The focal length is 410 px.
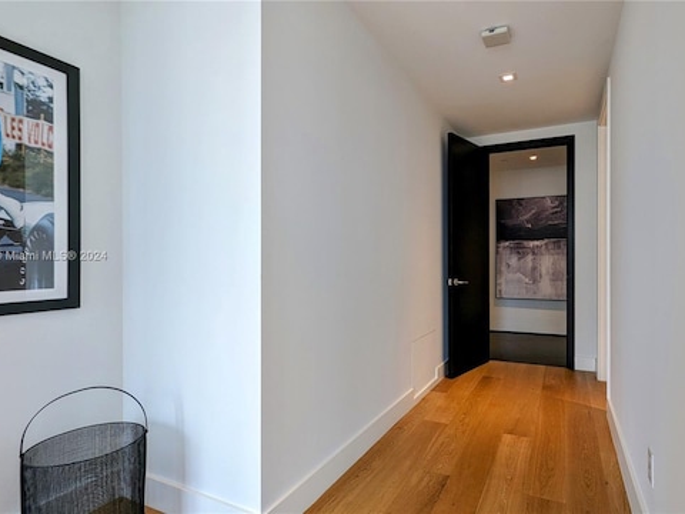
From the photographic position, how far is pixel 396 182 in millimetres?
2814

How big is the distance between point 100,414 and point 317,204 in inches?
55.3

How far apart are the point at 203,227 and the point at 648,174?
5.82 ft

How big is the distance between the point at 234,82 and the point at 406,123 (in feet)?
5.32

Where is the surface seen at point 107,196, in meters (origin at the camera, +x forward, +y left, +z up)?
(2.03, 1.09, 0.28)

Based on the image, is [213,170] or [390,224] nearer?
[213,170]

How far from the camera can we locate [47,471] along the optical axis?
1.49 metres

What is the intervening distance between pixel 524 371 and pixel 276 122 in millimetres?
3409

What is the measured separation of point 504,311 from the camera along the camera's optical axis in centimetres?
590

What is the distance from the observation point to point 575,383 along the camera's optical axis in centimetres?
345

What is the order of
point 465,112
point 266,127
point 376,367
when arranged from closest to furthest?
point 266,127, point 376,367, point 465,112

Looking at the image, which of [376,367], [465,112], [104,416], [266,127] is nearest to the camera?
[266,127]

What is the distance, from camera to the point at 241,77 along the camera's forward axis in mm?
1664

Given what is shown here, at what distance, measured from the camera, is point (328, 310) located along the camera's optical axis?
2037 mm

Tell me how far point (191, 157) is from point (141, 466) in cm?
126

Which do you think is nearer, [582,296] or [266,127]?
[266,127]

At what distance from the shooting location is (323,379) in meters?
1.99

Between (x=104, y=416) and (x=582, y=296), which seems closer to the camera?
(x=104, y=416)

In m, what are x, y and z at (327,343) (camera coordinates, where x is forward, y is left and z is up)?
(2.03, 0.07, -0.42)

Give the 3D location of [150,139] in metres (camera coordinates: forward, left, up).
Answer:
(1.96, 0.87, 0.54)

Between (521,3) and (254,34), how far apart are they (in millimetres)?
1436

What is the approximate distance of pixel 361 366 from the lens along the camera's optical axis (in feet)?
7.68

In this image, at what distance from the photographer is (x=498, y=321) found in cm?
593
